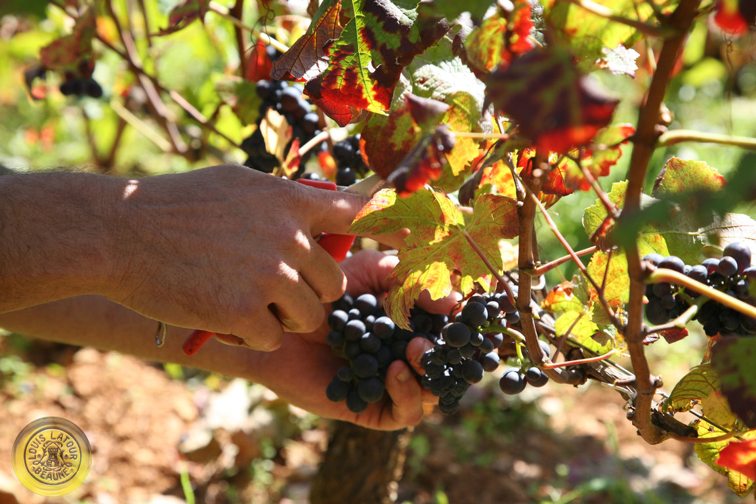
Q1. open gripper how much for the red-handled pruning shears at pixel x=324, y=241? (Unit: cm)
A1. Just about 6.5 cm.

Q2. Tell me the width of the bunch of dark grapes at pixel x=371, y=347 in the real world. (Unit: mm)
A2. Around 67 mm, I'd say.

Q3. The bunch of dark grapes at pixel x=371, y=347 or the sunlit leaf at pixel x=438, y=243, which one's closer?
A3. Pretty sure it's the sunlit leaf.

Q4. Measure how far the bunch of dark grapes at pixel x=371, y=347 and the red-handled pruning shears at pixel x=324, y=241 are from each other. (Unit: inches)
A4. ~3.4 in

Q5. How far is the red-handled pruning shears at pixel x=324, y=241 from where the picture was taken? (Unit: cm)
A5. About 56.6 cm from the camera.

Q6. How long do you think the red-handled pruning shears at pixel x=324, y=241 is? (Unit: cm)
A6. I'd say 18.7 cm.

